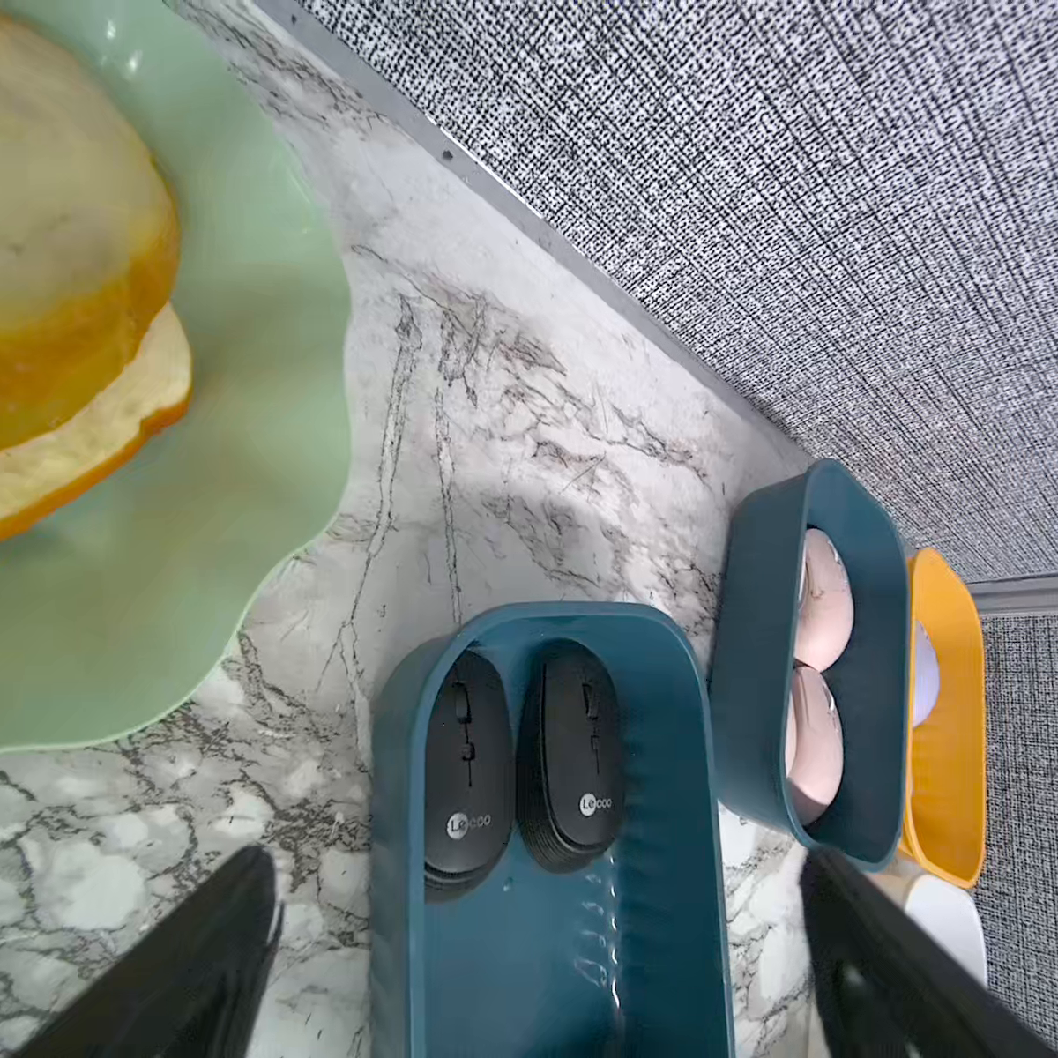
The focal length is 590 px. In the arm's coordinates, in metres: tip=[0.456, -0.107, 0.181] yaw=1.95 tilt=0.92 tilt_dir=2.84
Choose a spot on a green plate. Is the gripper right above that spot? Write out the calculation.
Green plate: at (70, 629)
Going straight down, the gripper lands at: (243, 757)
Gap right in the image: about -0.058 m
Gap up in the image: about 0.040 m
Image right, in the arm's axes = (cos(yaw), sin(yaw)) = (cos(1.95), sin(1.95)) = (-0.370, 0.929)
Image up, in the arm's axes = (-sin(yaw), cos(yaw)) = (-0.929, -0.370)
Move = gap right * image right + gap up * image up = -0.058 * (-0.370, 0.929) + 0.040 * (-0.929, -0.370) = (-0.016, -0.069) m
Target = tip + move = (0.456, -0.107) + (-0.016, -0.069) = (0.440, -0.176) m
Length of the move = sqrt((-0.016)^2 + (-0.069)^2) = 0.071 m
Lined up (within 0.02 m)? 0.071 >= 0.02, so no
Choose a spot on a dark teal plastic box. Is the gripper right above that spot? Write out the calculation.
Dark teal plastic box: at (557, 964)
Going straight down, the gripper lands at: (243, 757)
Gap right in the image: about 0.147 m
Gap up in the image: about -0.101 m
Image right, in the arm's axes = (cos(yaw), sin(yaw)) = (cos(1.95), sin(1.95)) = (-0.370, 0.929)
Image up, in the arm's axes = (-sin(yaw), cos(yaw)) = (-0.929, -0.370)
Move = gap right * image right + gap up * image up = 0.147 * (-0.370, 0.929) + (-0.101) * (-0.929, -0.370) = (0.039, 0.174) m
Target = tip + move = (0.456, -0.107) + (0.039, 0.174) = (0.495, 0.067) m
Length of the move = sqrt(0.039^2 + 0.174^2) = 0.178 m
Lined up (within 0.02 m)? 0.178 >= 0.02, so no
